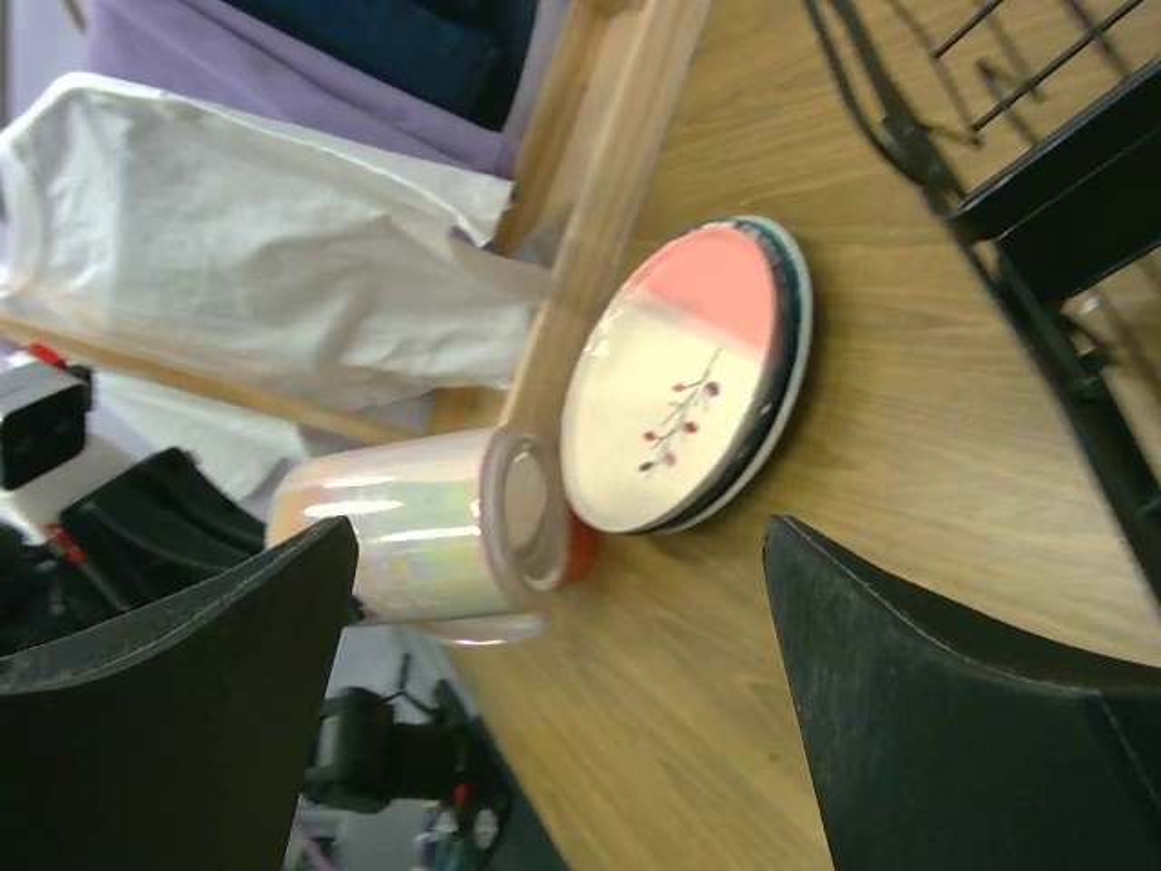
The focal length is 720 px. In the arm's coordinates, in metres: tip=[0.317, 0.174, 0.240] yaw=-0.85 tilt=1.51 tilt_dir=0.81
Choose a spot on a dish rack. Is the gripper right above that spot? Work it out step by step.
Dish rack: pixel (1058, 234)
Where the gripper would land: (1088, 684)
Gap right in the image ≈ 0.075 m (as if seen from straight overhead; perspective puts the point's pixel left of the landing spot)
Gap up in the image ≈ 0.110 m
Image right, in the arm's axes = (cos(yaw), sin(yaw)) = (cos(-0.85), sin(-0.85)) = (0.660, -0.751)
Image up, in the arm's axes = (-sin(yaw), cos(yaw)) = (0.751, 0.660)
Move = gap right × image right + gap up × image up = 0.075 × (0.660, -0.751) + 0.110 × (0.751, 0.660) = (0.132, 0.016) m
Target = tip + move = (0.317, 0.174) + (0.132, 0.016) = (0.449, 0.190) m
Distance to move = √(0.132² + 0.016²) = 0.133 m
Lined up (within 0.02 m)? 0.133 ≥ 0.02, so no
